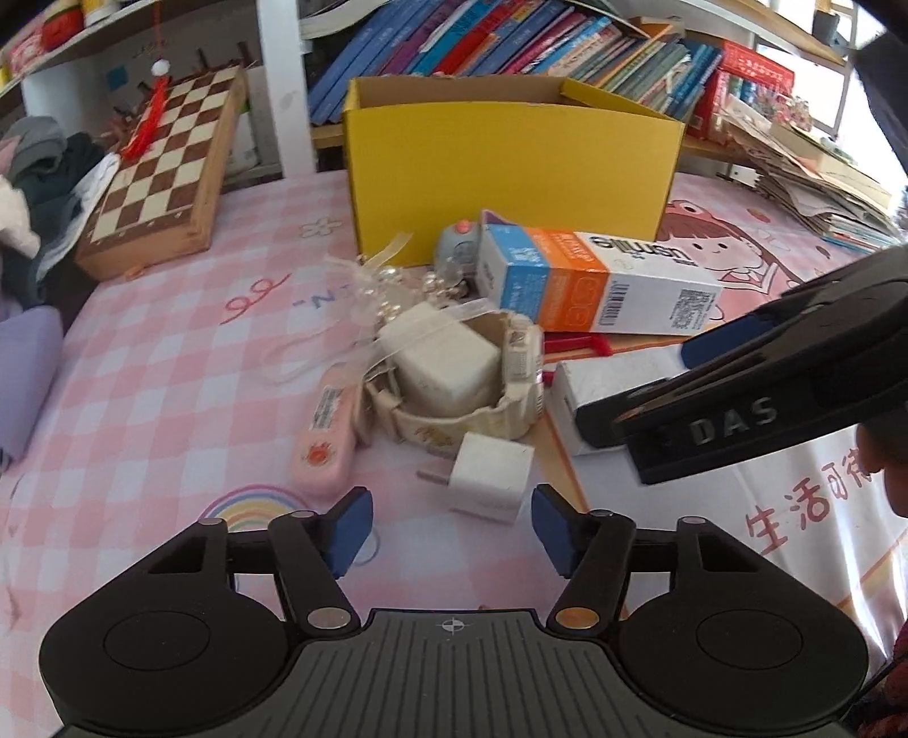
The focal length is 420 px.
### How far is the small white plug cube from me, looking through this camera? (Unit: m) A rough figure will do.
0.16 metres

### How far is the pink tube from me, looking through this camera? (Unit: m) A rough figure will do.
0.17 metres

### How far is the bench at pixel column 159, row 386 from me, looking through this camera? (Unit: m) A rough figure will do.
0.22 metres

### How far is the white block from me, looking through this camera? (Unit: m) A rough figure will do.
0.17 metres

### Do you know how wide the white block is? (Unit: m) A rough figure will do.
0.04 metres

